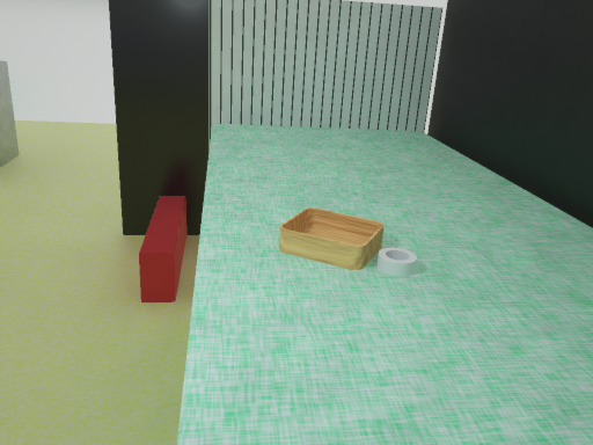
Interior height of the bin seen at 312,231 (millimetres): 31
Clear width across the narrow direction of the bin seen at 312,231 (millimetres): 102
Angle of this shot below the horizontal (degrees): 21
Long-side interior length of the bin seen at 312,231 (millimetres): 119
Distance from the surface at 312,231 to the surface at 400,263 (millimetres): 173
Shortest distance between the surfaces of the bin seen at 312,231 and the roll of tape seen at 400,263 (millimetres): 12
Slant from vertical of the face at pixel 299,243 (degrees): 0
